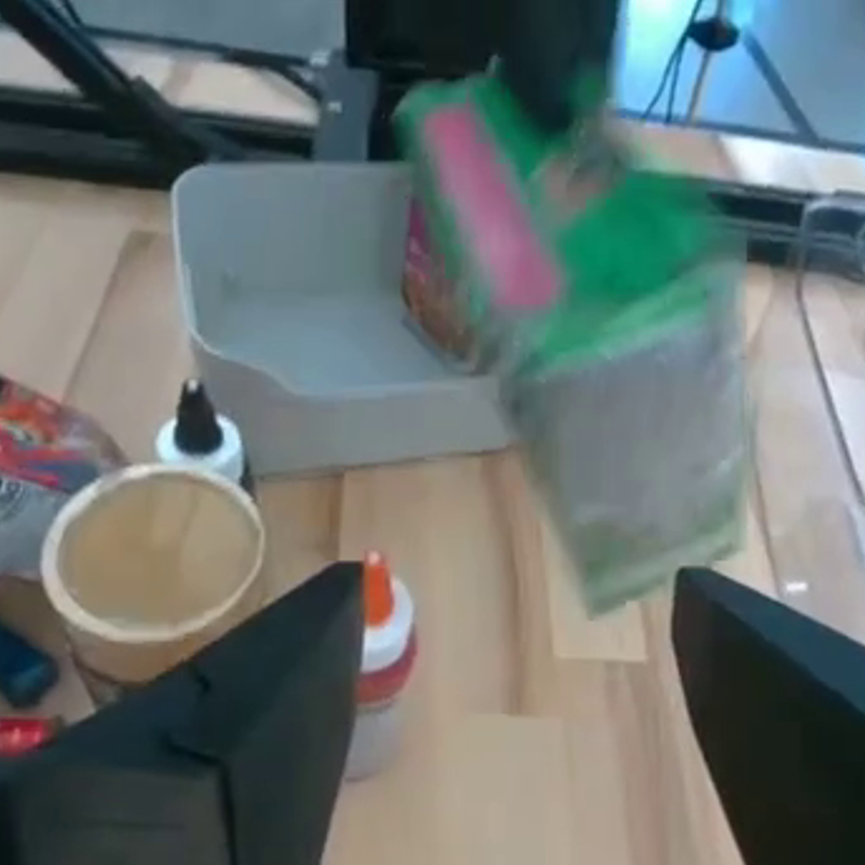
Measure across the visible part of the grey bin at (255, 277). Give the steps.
Actual span: about 15.1 cm
Edge pixels: (319, 164), (360, 463)
Apparent span = sqrt((360 - 319)^2 + (463 - 164)^2) = 302 px
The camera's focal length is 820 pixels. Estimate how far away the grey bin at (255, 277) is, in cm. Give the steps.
Distance = focal length * actual span / apparent span = 820 * 15.1 / 302 = 41.0 cm
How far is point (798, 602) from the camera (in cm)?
38.3
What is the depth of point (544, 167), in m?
0.15
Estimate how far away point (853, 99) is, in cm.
295.7
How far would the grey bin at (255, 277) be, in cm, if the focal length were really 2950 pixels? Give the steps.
Distance = focal length * actual span / apparent span = 2950 * 15.1 / 302 = 147.5 cm
